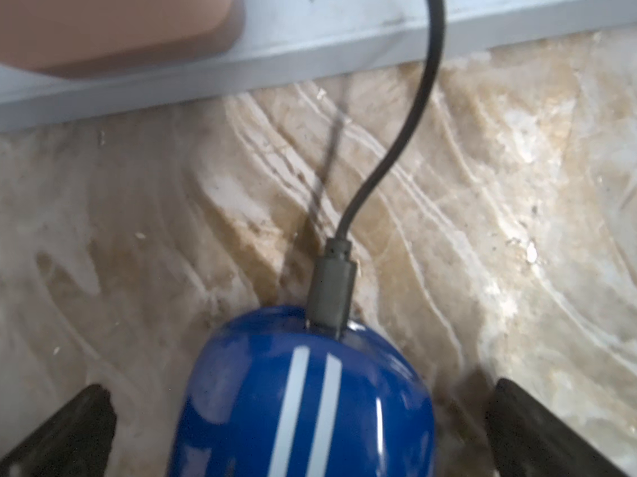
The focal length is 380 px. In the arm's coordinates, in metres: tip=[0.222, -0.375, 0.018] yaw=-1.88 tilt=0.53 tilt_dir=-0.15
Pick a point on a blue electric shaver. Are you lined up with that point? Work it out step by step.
Blue electric shaver: pixel (304, 419)
Where the gripper would land: (299, 400)
Offset right in the picture: about 0.003 m
Offset up in the picture: about 0.009 m, after correcting for the viewing angle (in raw pixels, the point is below the landing spot)
Picture right, in the arm's axes = (cos(yaw), sin(yaw)) = (cos(-1.88), sin(-1.88)) = (-0.304, -0.953)
Picture up, in the arm's axes = (-sin(yaw), cos(yaw)) = (0.953, -0.304)
Move = offset right * picture right + offset up * picture up = 0.003 * (-0.304, -0.953) + 0.009 * (0.953, -0.304) = (0.008, -0.006) m
Goal = tip + move = (0.222, -0.375) + (0.008, -0.006) = (0.230, -0.381) m
Distance to move = sqrt(0.008^2 + (-0.006)^2) = 0.010 m
Lined up (within 0.02 m)? 0.010 < 0.02, so yes
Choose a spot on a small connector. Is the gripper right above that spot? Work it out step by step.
Small connector: pixel (330, 292)
Where the gripper would land: (299, 400)
Offset right in the picture: about 0.009 m
Offset up in the picture: about 0.029 m
Picture right, in the arm's axes = (cos(yaw), sin(yaw)) = (cos(-1.88), sin(-1.88)) = (-0.304, -0.953)
Picture up, in the arm's axes = (-sin(yaw), cos(yaw)) = (0.953, -0.304)
Move = offset right * picture right + offset up * picture up = 0.009 * (-0.304, -0.953) + 0.029 * (0.953, -0.304) = (0.025, -0.017) m
Goal = tip + move = (0.222, -0.375) + (0.025, -0.017) = (0.247, -0.392) m
Distance to move = sqrt(0.025^2 + (-0.017)^2) = 0.030 m
Lined up (within 0.02 m)? 0.030 >= 0.02, so no
